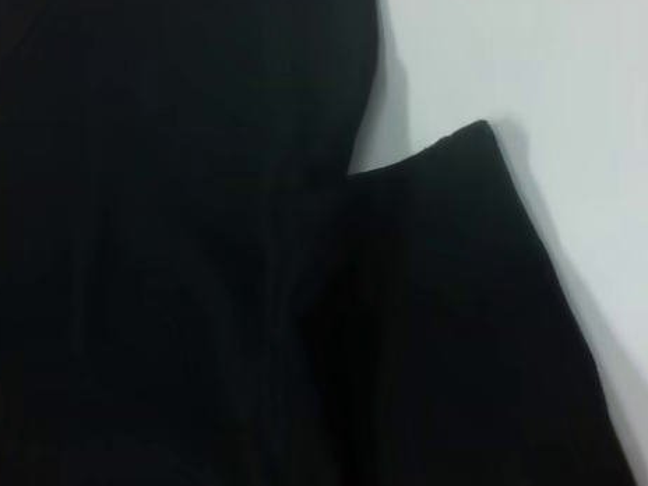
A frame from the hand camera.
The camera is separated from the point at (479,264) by 9.4 inches.
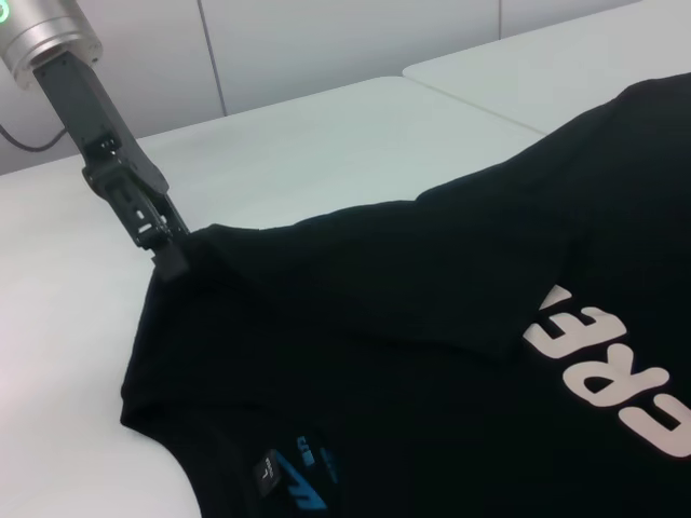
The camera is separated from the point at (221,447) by 12.6 inches.
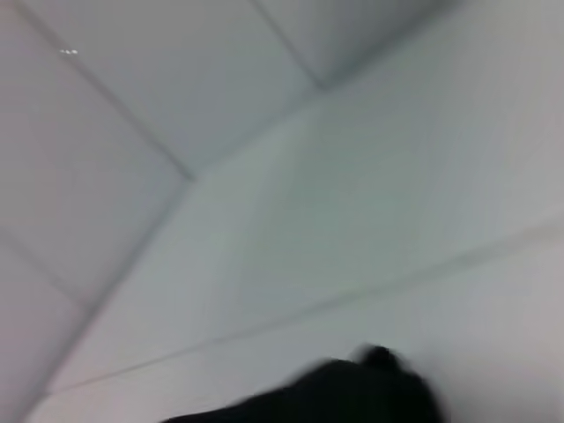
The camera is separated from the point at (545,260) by 14.0 inches.
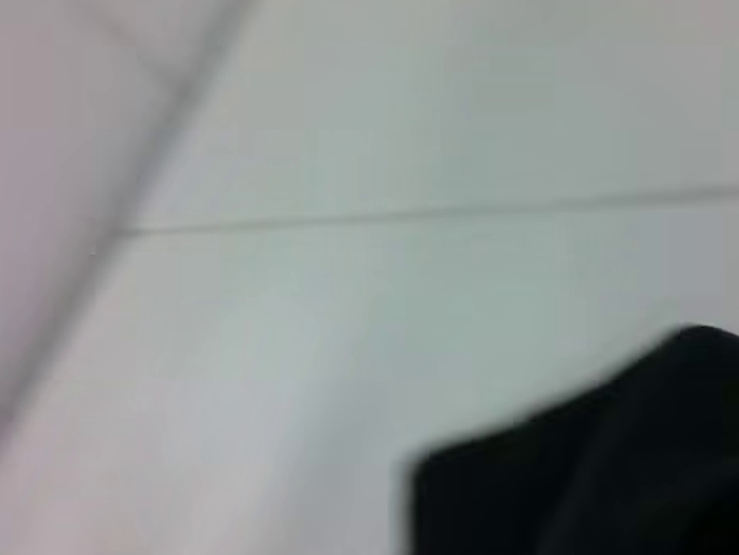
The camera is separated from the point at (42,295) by 32.4 inches.
